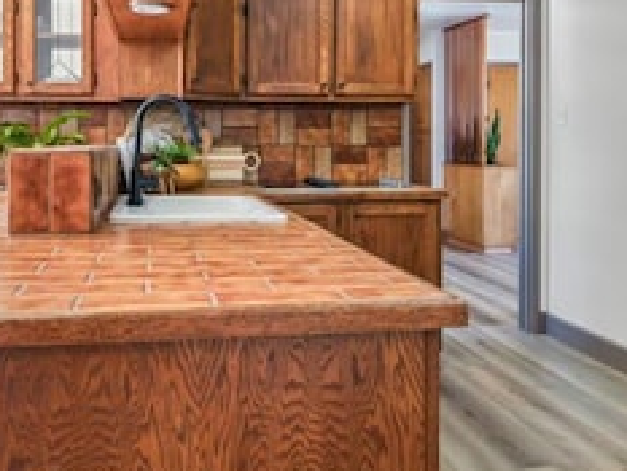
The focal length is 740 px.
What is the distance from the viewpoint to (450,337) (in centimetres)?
436

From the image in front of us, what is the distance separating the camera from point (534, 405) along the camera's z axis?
3.38 m

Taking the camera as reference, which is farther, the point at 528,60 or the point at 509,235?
the point at 509,235

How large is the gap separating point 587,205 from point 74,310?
3649mm

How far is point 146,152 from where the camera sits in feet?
9.72

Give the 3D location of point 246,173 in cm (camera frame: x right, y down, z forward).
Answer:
(-40, -38, 421)

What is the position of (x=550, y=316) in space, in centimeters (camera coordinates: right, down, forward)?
(137, 44, 454)

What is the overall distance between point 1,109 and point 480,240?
508 cm

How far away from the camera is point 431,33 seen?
8126 mm

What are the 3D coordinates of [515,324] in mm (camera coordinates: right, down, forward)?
(1235, 514, 4793)

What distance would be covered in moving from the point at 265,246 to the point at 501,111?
24.2ft

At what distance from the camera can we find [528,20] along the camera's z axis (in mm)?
4429

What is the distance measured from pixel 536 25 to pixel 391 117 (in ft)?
3.41

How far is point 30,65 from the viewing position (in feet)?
12.0

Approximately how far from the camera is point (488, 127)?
7.47 metres

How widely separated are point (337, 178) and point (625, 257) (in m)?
1.58

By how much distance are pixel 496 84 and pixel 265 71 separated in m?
5.02

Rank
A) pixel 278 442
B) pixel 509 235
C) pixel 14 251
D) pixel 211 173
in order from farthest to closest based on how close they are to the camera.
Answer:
pixel 509 235, pixel 211 173, pixel 14 251, pixel 278 442

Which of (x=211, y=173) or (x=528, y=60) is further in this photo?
(x=528, y=60)

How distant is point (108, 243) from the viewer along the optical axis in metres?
1.44

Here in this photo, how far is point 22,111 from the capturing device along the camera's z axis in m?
3.93

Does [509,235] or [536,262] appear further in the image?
[509,235]

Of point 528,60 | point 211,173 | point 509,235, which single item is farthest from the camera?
point 509,235
